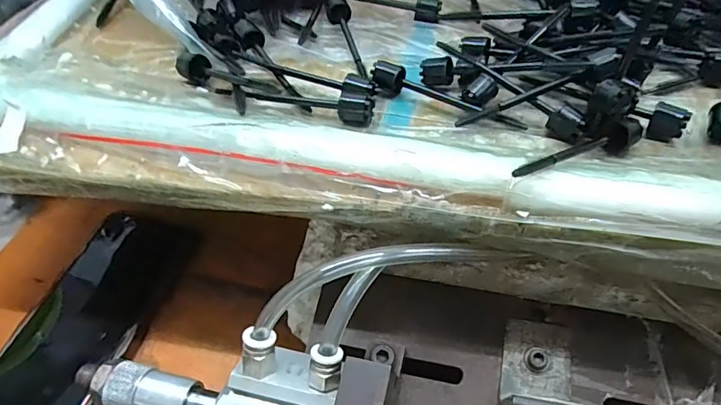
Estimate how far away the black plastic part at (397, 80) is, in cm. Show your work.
Edges: (374, 86), (525, 124)
Real size ≈ 8.1 cm
Apparent size = √((525 − 374)² + (124 − 86)²) = 156 px
Focal length ≈ 480 px
Distance from the camera = focal length × real size / apparent size = 480 × 8.1 / 156 = 24.9 cm
